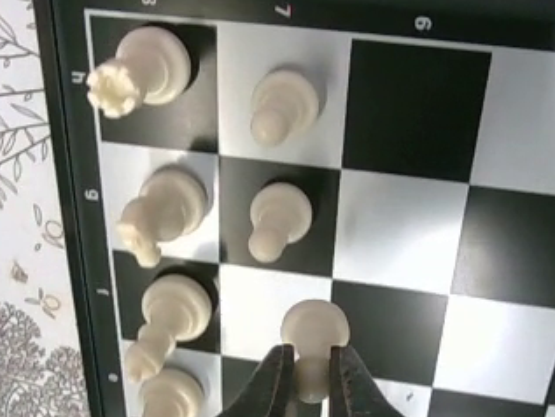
### From this vantage point, how far off is the surface at <477, 179> in inches? Roughly is fine.
7

### Is the camera closer to the surface at <361, 56> than to the surface at <300, 254>?
Yes

### Give the depth of the surface at <410, 93> relative to the camera. Report lengths in inches. Roughly is fine.
6

### Depth estimate for the surface at <475, 177>, please. Report lengths in inches. Roughly is fine.
6

### please estimate depth for the surface at <540, 303>
Report lengths in inches. Roughly is fine.
7

